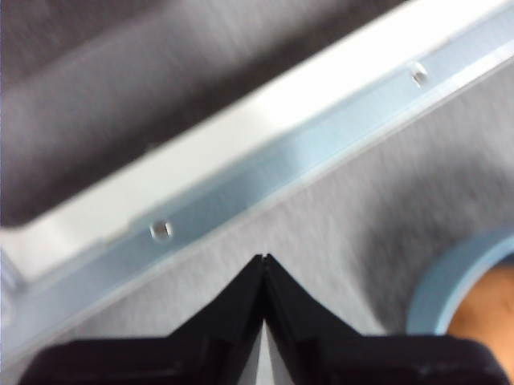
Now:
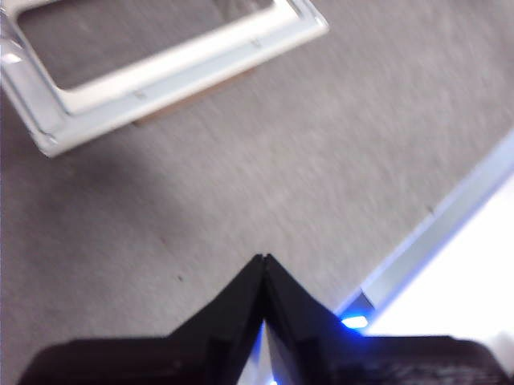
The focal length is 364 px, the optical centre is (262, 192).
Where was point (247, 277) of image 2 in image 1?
on the gripper
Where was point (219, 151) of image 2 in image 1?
[301, 254]
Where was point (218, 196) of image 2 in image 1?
hidden
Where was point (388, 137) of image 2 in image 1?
out of view
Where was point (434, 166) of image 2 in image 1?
out of view
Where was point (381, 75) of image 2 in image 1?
out of view
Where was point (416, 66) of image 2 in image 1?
out of view
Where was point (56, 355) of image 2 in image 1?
on the gripper
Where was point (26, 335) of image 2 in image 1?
out of view
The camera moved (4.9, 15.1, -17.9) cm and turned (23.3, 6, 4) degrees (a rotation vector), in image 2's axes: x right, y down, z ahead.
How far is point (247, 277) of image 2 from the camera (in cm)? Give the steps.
Match in image 1: it moves with the camera, so can't triangulate
Depth ≈ 11.0 cm
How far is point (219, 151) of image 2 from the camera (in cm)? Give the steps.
Match in image 1: (301, 254)
Lens distortion: small
With the camera's turn undone = (301, 254) rotated by (-23.3, -6, -4) degrees = (276, 425)
Parallax in y = 425 - 151 = 274 px
Pixels from centre = 425 - 192 = 233 px
Depth = (focal length · move down - pixels from centre · move ahead) / parallax = (364 · 15.1 - 233 · (-17.9)) / 274 = (5496.4 - (-4170.7)) / 274 = 9667.1 / 274 = 35.3 cm
